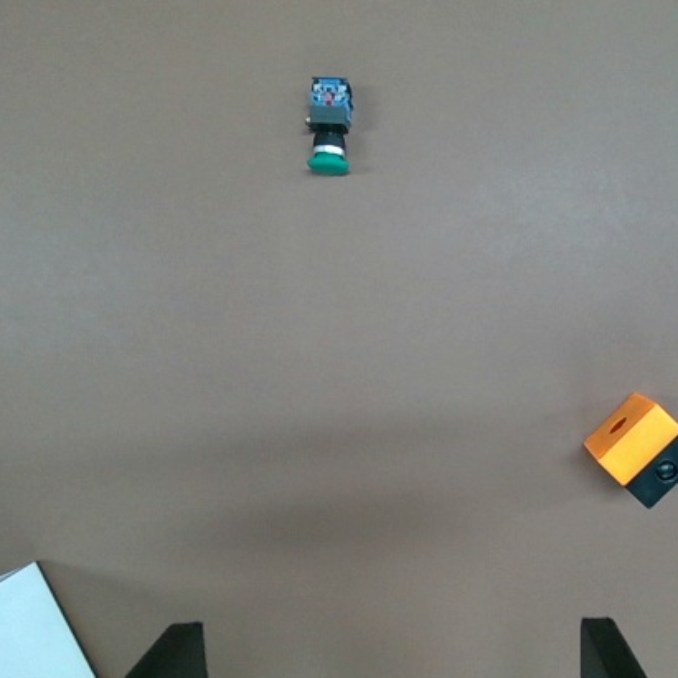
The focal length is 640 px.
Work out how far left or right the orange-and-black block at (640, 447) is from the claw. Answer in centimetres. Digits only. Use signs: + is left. -19.4
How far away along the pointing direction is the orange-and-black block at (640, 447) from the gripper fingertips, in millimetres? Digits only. 394
